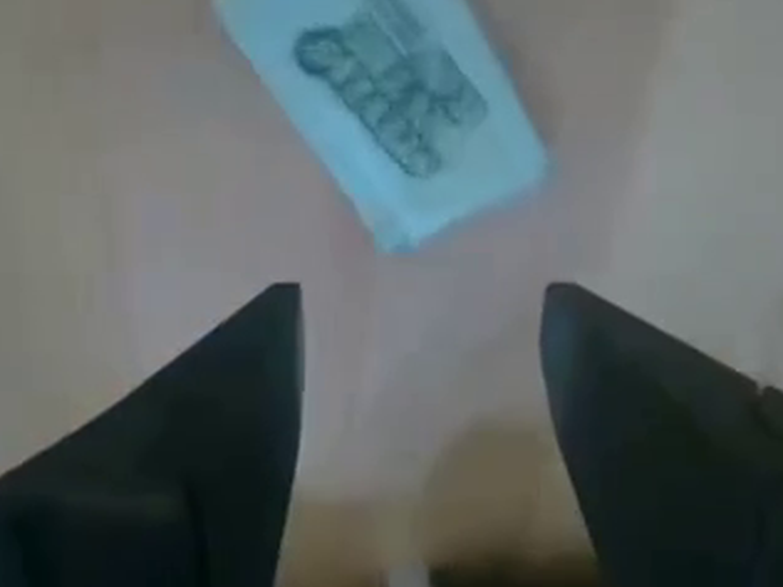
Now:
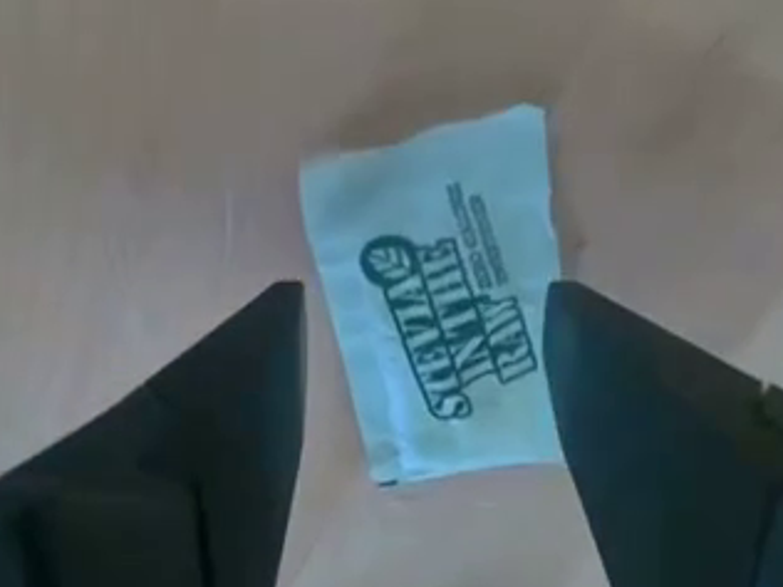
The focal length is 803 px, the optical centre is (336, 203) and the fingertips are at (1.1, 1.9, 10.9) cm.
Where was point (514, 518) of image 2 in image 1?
[506, 255]
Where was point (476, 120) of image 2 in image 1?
out of view
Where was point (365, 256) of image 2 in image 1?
[299, 54]
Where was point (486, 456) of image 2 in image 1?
[470, 199]
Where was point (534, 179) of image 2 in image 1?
out of view
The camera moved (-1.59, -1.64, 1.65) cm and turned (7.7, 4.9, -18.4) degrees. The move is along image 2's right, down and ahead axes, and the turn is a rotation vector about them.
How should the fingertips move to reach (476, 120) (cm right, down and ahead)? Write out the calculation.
In image 1: out of view, so can't triangulate
Estimated depth ≈ 10.3 cm
Right of the camera = (x − centre x) × depth ÷ focal length = (476 − 336) × 10.3 ÷ 803 = 1.8 cm
Down from the camera = (y − centre y) × depth ÷ focal length = (120 − 203) × 10.3 ÷ 803 = -1.1 cm
Offset = (right, down, depth) − fingertips = (1.8, -1.1, 10.3) − (1.1, 1.9, 10.9) = (0.7, -3.0, -0.6) cm
Between the fingers? no
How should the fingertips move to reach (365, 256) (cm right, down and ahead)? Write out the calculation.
In image 1: (299, 54)
Lens distortion: small
With the camera's turn undone = (299, 54) rotated by (-7.7, -4.9, 18.4) degrees = (263, 146)
Disparity in y = 146 − 256 = -110 px
Pixels from centre = 146 − 203 = -57 px
Depth = (focal length × move down − pixels from centre × move ahead) ÷ disparity = (803 × (-1.64) − (-57) × 1.65) ÷ (-110) = (-1316.92 − (-94.05)) ÷ (-110) = -1222.87 ÷ (-110) = 11.1 cm
Right of the camera = (x − centre x) × depth ÷ focal length = (365 − 336) × 11.1 ÷ 803 = 0.4 cm
Down from the camera = (y − centre y) × depth ÷ focal length = (256 − 203) × 11.1 ÷ 803 = 0.7 cm
Offset = (right, down, depth) − fingertips = (0.4, 0.7, 11.1) − (1.1, 1.9, 10.9) = (-0.7, -1.2, 0.2) cm
Between the fingers? maybe
